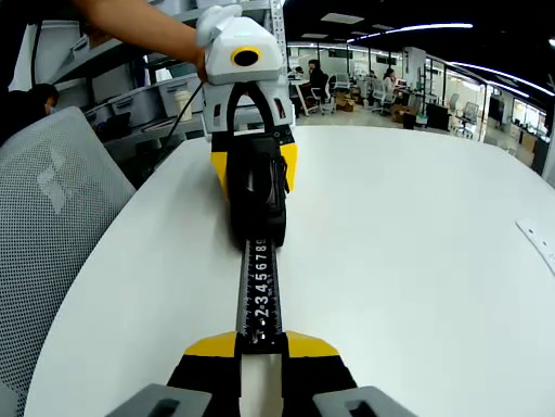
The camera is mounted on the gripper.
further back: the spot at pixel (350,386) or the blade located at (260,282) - The blade located at (260,282)
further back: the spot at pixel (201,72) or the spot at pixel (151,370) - The spot at pixel (201,72)
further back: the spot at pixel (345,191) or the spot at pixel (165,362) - The spot at pixel (345,191)
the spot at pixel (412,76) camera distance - 4282 mm
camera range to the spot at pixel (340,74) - 5063 mm
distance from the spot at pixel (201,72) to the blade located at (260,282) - 233 mm
